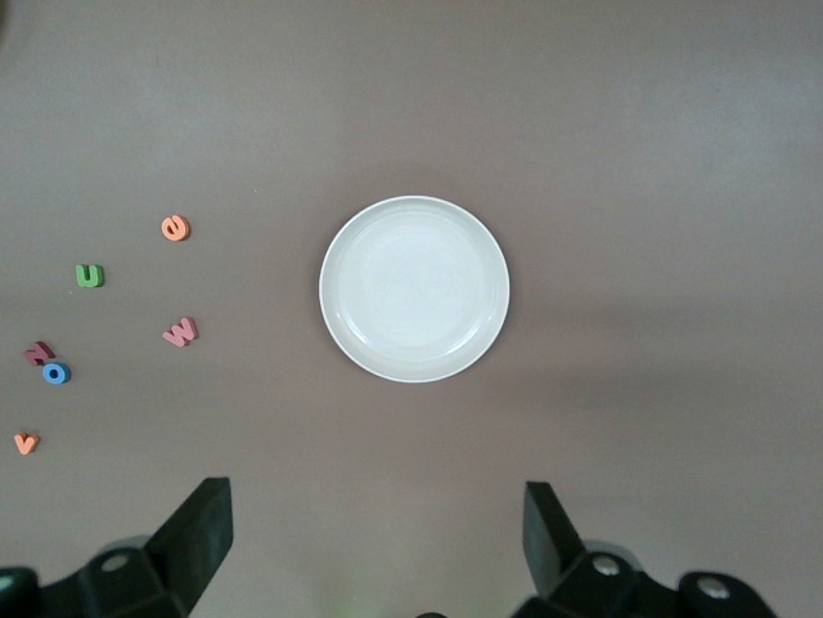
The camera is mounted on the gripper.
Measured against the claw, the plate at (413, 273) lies right.
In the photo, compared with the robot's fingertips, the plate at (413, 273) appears higher.
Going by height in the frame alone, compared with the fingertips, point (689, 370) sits higher.
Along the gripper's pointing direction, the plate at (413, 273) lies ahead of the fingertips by 0.379 metres.
